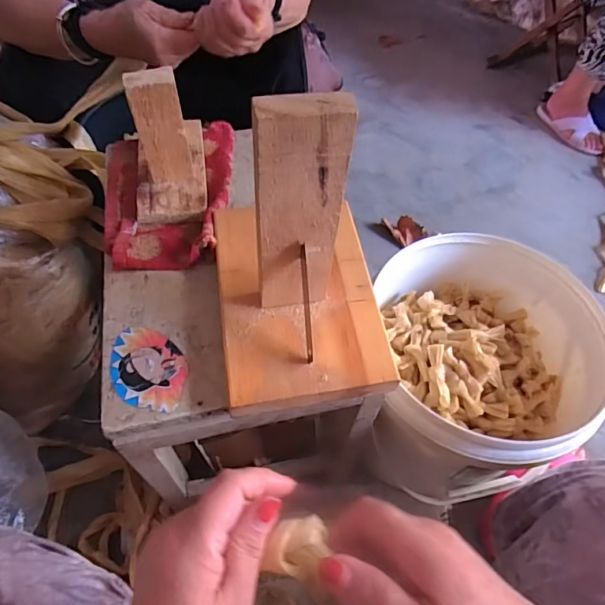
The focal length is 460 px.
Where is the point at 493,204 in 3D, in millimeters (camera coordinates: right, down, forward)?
(463, -238, 1125)

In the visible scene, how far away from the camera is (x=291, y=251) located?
0.350m

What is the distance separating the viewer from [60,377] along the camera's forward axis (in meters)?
0.711

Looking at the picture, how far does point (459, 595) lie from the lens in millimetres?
228

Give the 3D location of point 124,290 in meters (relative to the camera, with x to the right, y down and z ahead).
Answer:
(-0.169, -0.012, 0.438)

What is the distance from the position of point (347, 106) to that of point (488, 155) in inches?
44.15

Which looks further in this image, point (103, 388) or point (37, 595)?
point (103, 388)

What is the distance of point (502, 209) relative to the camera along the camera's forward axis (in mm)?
1116

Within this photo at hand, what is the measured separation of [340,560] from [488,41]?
1746 mm

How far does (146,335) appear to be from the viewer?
0.414 meters

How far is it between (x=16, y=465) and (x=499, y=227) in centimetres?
104.7

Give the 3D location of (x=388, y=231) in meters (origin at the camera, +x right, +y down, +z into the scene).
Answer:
(0.197, -0.161, 1.057)

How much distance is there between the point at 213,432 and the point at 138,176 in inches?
11.00

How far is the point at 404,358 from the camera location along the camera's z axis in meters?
0.591

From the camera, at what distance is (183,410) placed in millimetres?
382

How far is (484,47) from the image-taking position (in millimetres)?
1498

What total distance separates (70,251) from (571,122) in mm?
1294

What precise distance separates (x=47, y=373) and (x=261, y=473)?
56.2 cm

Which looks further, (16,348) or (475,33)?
(475,33)

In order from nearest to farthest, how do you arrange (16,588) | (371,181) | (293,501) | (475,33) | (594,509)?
1. (16,588)
2. (594,509)
3. (293,501)
4. (371,181)
5. (475,33)

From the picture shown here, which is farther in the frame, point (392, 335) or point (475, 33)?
point (475, 33)

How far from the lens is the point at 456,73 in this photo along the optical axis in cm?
142.1

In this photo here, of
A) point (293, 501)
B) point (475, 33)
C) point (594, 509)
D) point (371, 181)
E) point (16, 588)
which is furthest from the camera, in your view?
point (475, 33)
